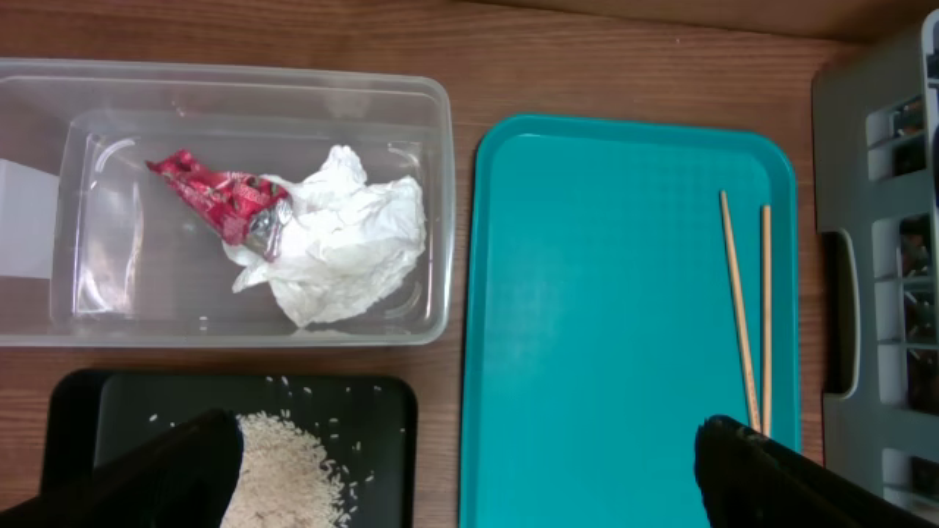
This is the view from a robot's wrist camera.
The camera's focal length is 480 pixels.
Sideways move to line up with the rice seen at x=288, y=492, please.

Left 14.9 centimeters

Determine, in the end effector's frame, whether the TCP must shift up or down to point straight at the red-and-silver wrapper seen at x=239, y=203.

Down

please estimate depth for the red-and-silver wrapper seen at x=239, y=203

35.7 centimeters

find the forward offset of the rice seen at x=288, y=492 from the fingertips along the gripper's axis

19.4 centimeters

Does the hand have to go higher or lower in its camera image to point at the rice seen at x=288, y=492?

Down

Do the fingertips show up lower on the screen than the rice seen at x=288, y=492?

No

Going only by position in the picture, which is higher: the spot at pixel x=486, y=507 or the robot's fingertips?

The robot's fingertips

